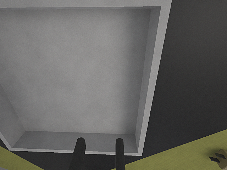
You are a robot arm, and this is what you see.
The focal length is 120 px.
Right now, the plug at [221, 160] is 24 cm from the gripper tips.
